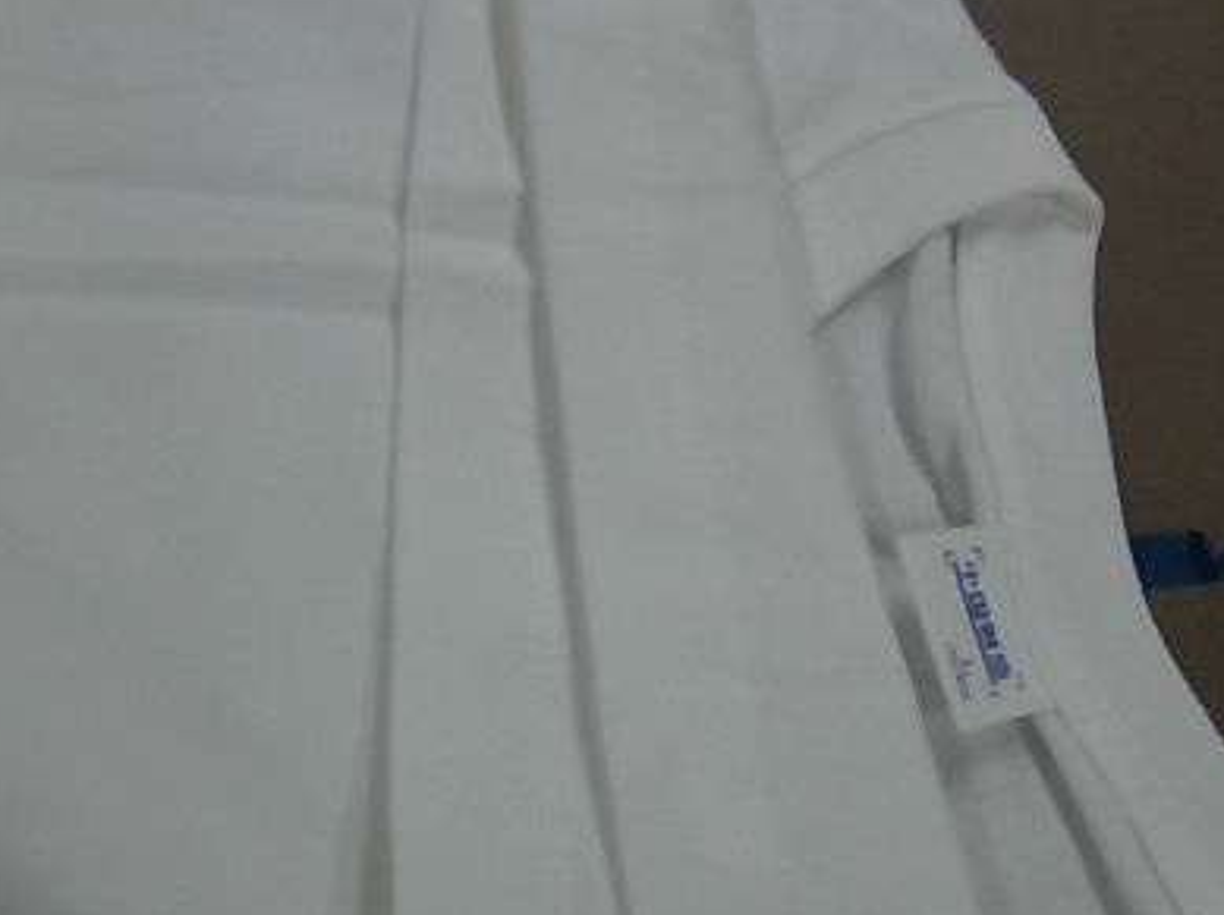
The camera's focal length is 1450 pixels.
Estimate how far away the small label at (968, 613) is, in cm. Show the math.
Actual span ~ 3.1 cm
Endpoints: (945, 530), (999, 720)
Span in the image = sqrt((999 - 945)**2 + (720 - 530)**2) = 198 px
Distance from the camera = focal length * actual span / span in the image = 1450 * 3.1 / 198 = 22.7 cm
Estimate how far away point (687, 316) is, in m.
0.231
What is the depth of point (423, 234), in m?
0.222
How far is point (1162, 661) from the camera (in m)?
0.234
